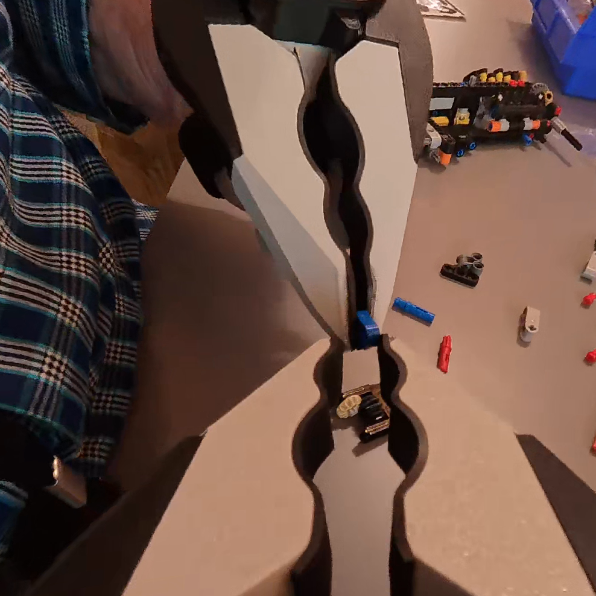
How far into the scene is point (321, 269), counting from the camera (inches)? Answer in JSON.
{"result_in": 6.0}
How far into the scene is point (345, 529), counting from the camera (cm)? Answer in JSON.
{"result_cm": 17.8}
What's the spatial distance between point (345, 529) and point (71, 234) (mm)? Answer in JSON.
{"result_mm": 156}
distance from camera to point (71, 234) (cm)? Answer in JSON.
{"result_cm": 20.7}
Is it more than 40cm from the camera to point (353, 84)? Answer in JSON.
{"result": false}
